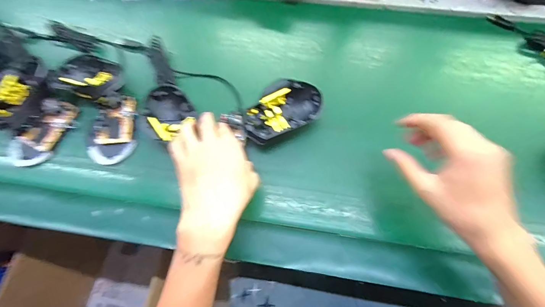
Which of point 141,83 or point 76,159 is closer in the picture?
point 76,159

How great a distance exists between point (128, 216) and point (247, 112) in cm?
21.5

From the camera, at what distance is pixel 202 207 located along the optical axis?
278 mm

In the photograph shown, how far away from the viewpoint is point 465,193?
25.4 centimetres

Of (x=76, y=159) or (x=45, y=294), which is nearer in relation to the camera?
(x=76, y=159)

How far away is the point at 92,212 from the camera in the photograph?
0.376m

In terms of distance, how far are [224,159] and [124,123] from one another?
0.204 meters

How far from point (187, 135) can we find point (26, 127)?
0.895 ft

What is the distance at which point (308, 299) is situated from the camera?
42.9 cm

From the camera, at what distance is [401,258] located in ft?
1.156

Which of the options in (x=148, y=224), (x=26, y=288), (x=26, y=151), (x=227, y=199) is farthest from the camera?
(x=26, y=288)

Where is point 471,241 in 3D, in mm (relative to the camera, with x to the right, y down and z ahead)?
(185, 82, 258)

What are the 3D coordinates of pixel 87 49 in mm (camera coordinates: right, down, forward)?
(-310, -175, 466)

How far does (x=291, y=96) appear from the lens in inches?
16.36

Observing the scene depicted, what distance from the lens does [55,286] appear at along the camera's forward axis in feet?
2.559

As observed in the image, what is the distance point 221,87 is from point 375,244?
0.315 m

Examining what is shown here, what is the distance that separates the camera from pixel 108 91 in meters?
0.409

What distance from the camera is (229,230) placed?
0.274 m

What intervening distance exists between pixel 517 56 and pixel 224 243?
1.746 feet

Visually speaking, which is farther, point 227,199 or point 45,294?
point 45,294

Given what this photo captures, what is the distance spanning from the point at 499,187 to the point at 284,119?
0.841 feet

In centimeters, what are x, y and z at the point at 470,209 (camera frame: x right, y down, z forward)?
(18.0, 5.1, 25.2)

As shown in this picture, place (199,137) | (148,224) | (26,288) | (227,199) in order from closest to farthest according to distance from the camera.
1. (227,199)
2. (199,137)
3. (148,224)
4. (26,288)
